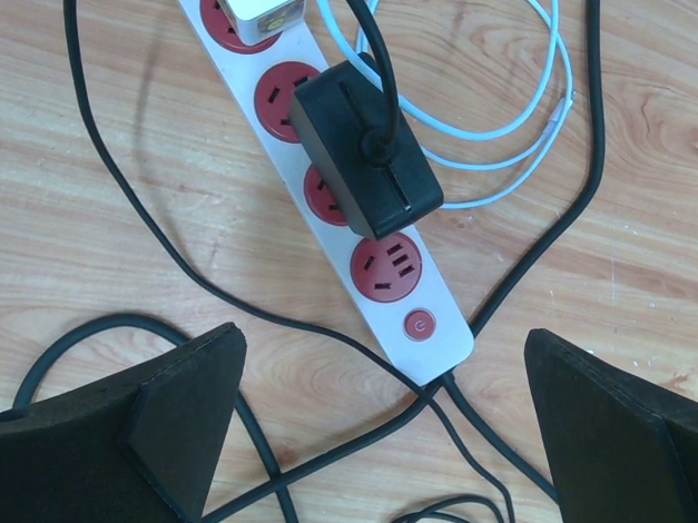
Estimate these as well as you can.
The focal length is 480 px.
<question>In a copy of this image mirrored left-to-right, is the white adapter seen at x=263, y=27 to the left or right of the white power strip?
A. right
B. left</question>
<answer>A</answer>
<question>If a line-scan sensor read this frame column by column starting from the left edge, which would it capture first, the white power strip or the white adapter seen at x=263, y=27?
A. the white power strip
B. the white adapter</question>
<answer>B</answer>
<question>Trimming the image upward from its lower edge, which of the white adapter seen at x=263, y=27 or the white power strip is the last to be trimmed off?
A. the white adapter
B. the white power strip</question>
<answer>A</answer>
